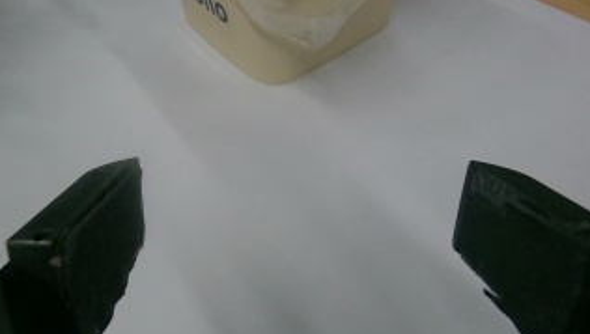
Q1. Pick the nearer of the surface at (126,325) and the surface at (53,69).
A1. The surface at (126,325) is closest.

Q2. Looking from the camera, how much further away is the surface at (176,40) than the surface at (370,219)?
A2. Looks like 0.102 meters.

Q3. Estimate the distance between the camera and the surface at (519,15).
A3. Around 0.358 meters.

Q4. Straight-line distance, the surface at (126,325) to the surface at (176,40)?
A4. Just about 0.240 meters.

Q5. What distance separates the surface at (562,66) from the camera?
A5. The surface at (562,66) sits about 0.321 meters away.

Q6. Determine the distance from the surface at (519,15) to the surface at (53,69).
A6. Estimated: 0.397 meters.

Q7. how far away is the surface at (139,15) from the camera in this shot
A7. Close to 0.367 meters.

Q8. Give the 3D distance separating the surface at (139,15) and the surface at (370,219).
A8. That's roughly 0.285 meters.

